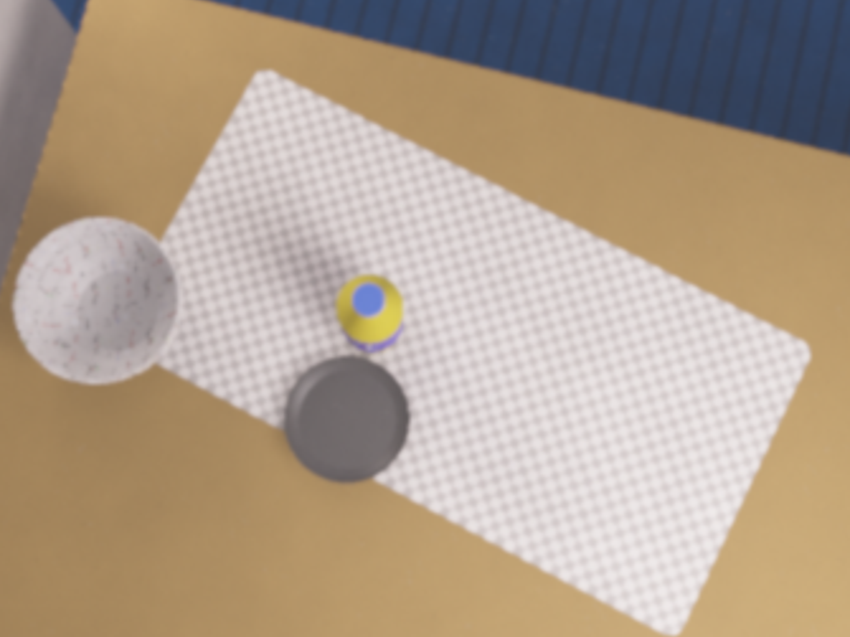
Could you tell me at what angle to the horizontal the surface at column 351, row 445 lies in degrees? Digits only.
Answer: 0
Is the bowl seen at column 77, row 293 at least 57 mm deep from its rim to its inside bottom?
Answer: Yes.
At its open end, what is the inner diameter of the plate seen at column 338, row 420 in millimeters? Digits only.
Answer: 133
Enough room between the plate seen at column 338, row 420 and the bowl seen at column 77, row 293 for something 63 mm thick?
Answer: Yes.
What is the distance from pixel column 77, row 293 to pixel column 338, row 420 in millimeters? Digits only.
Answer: 314
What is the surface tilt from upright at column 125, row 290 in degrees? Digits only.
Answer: 90
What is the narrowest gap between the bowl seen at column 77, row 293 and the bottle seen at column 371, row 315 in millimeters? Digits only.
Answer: 158
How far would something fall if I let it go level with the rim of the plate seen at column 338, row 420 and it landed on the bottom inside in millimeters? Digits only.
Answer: 10
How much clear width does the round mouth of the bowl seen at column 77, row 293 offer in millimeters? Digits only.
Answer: 164
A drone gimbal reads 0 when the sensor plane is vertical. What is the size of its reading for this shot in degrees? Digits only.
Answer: 83
